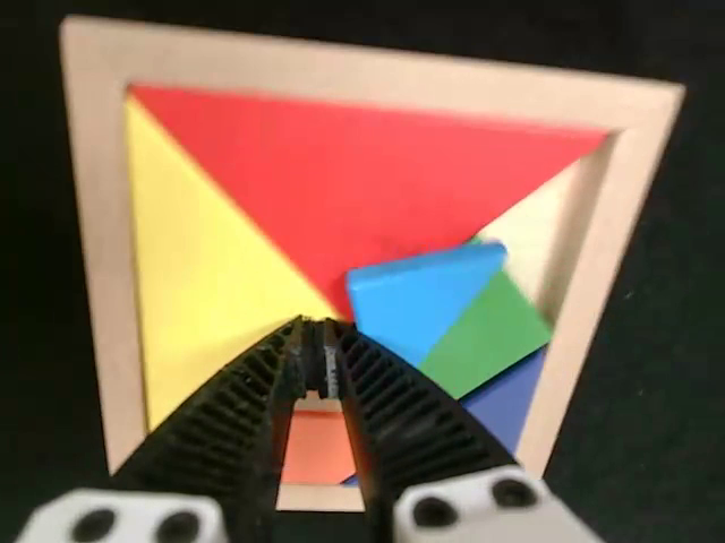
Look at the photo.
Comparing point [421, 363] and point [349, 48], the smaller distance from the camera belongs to point [349, 48].
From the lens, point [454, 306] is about 12.1 centimetres away.
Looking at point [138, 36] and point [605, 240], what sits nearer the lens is point [138, 36].
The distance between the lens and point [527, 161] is 11.1 centimetres.
